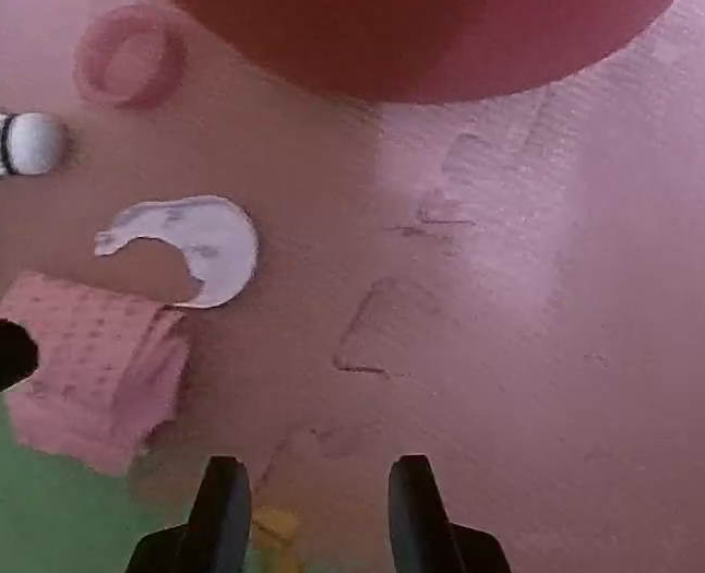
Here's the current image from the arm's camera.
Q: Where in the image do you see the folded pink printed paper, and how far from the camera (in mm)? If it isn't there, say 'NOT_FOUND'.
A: (97, 373), 239 millimeters
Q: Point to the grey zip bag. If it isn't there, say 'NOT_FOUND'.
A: NOT_FOUND
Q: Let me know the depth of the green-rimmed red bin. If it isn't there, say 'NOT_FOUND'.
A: NOT_FOUND
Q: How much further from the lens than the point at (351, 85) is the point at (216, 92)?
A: Around 37 millimeters.
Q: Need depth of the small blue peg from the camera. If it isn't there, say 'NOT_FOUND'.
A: NOT_FOUND
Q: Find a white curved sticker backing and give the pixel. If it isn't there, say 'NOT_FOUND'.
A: (198, 249)
